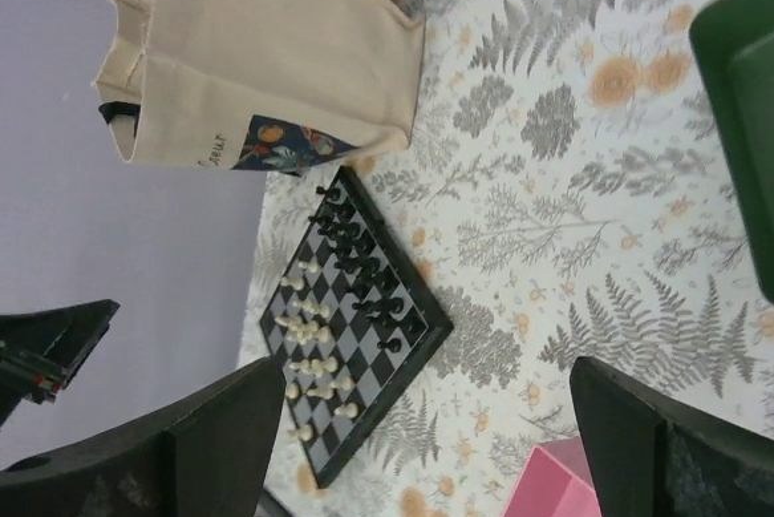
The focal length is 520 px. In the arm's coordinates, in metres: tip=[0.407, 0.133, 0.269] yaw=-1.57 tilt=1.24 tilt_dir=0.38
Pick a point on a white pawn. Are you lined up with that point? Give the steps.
White pawn: at (349, 411)
Spot straight below the gripper: (732, 391)
Offset right in the picture: about -0.384 m
Offset up in the picture: about -0.010 m
Picture right, in the arm's axes = (cos(yaw), sin(yaw)) = (cos(-1.57), sin(-1.57)) = (0.001, -1.000)
Picture up, in the arm's axes = (-sin(yaw), cos(yaw)) = (1.000, 0.001)
Move = offset right * picture right + offset up * picture up = -0.384 * (0.001, -1.000) + (-0.010) * (1.000, 0.001) = (-0.010, 0.384) m
Goal = tip + move = (0.407, 0.133) + (-0.010, 0.384) = (0.397, 0.517) m
Distance to move = sqrt((-0.010)^2 + 0.384^2) = 0.384 m
Lined up (within 0.02 m)? 0.384 >= 0.02, so no
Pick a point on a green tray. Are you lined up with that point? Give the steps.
Green tray: at (772, 43)
Spot straight below the gripper: (732, 391)
Offset right in the picture: about 0.049 m
Offset up in the picture: about 0.211 m
Picture right, in the arm's axes = (cos(yaw), sin(yaw)) = (cos(-1.57), sin(-1.57)) = (0.001, -1.000)
Picture up, in the arm's axes = (-sin(yaw), cos(yaw)) = (1.000, 0.001)
Move = offset right * picture right + offset up * picture up = 0.049 * (0.001, -1.000) + 0.211 * (1.000, 0.001) = (0.211, -0.049) m
Goal = tip + move = (0.407, 0.133) + (0.211, -0.049) = (0.618, 0.084) m
Distance to move = sqrt(0.211^2 + (-0.049)^2) = 0.217 m
Lined up (within 0.02 m)? 0.217 >= 0.02, so no
